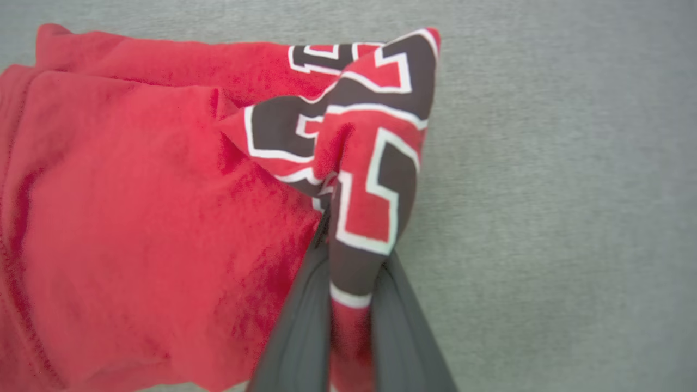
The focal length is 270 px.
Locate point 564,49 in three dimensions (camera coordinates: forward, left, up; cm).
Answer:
(13.4, -11.4, 7.5)

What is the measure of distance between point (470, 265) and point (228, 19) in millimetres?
178

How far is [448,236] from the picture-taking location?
0.129 meters

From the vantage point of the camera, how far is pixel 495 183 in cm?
13.0

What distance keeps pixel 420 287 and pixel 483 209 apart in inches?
1.91

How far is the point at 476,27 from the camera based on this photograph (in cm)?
13.6

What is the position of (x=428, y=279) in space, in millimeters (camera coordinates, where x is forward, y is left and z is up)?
(127, -39, -42)

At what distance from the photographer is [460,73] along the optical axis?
0.133 meters

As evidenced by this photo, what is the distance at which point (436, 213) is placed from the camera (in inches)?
5.10

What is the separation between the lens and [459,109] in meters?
0.132

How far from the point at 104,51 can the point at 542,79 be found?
230mm

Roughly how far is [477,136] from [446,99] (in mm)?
24

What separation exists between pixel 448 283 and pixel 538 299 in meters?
0.043

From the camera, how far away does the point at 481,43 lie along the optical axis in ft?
0.443

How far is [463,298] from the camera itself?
0.125m

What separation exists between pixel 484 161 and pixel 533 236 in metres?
0.043

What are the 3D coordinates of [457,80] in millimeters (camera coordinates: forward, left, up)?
(133, -56, 56)

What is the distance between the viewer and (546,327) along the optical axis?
122 mm
